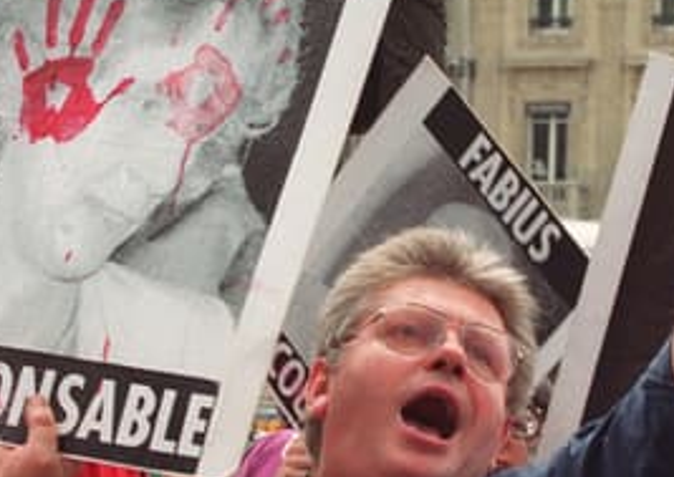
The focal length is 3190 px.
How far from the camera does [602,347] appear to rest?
461 centimetres

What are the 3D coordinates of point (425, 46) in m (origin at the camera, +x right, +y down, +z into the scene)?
(0.21, -0.45, 7.57)

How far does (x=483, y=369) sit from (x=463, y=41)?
174ft

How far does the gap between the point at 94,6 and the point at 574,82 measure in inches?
2046

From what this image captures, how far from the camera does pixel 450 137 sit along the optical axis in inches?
238

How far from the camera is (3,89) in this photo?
423cm

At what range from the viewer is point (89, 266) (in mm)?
4114

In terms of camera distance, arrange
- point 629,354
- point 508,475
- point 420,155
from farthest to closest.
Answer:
1. point 420,155
2. point 629,354
3. point 508,475

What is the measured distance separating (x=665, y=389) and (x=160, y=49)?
109cm

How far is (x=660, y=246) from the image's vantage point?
4.63m

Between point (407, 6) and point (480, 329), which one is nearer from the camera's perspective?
point (480, 329)

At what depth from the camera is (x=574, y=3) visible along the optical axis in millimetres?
56256

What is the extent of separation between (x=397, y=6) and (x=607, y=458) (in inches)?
161

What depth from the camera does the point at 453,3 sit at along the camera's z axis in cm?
5713

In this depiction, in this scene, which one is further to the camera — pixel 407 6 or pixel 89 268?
pixel 407 6

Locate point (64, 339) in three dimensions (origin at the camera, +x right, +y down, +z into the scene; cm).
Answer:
(-35, 13, 407)

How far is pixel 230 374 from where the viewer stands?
3.98 meters

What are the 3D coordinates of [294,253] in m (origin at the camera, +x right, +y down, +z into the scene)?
(-0.05, 0.02, 4.06)

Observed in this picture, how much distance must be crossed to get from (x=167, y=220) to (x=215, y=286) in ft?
0.44

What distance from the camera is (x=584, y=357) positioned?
4626mm

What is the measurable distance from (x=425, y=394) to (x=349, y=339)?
0.49 feet

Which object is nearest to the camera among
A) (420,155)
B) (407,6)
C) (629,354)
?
(629,354)

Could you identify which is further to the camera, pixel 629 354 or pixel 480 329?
pixel 629 354
